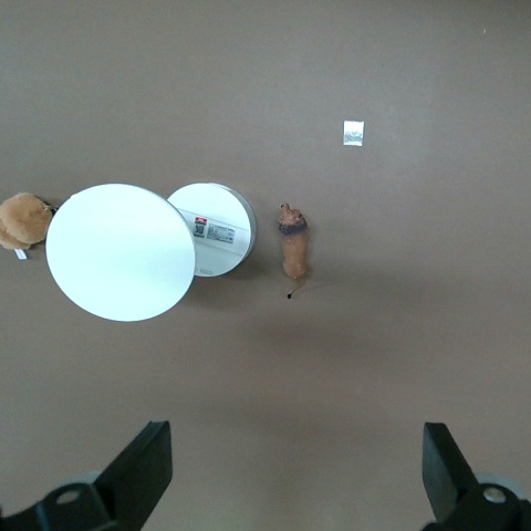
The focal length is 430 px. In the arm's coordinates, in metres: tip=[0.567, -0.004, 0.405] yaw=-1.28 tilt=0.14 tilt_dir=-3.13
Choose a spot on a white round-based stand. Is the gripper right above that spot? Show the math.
White round-based stand: at (121, 254)
Going straight down, the gripper lands at: (329, 247)
Offset right in the picture ~ -0.165 m
Offset up in the picture ~ 0.034 m
Picture right, in the arm's axes = (cos(yaw), sin(yaw)) = (cos(-1.28), sin(-1.28)) = (0.287, -0.958)
Picture up, in the arm's axes = (-sin(yaw), cos(yaw)) = (0.958, 0.287)
Move = offset right * picture right + offset up * picture up = -0.165 * (0.287, -0.958) + 0.034 * (0.958, 0.287) = (-0.015, 0.168) m
Target = tip + move = (0.567, -0.004) + (-0.015, 0.168) = (0.552, 0.164) m
Length of the move = sqrt((-0.015)**2 + 0.168**2) = 0.169 m
Lined up (within 0.02 m)? 0.169 >= 0.02, so no
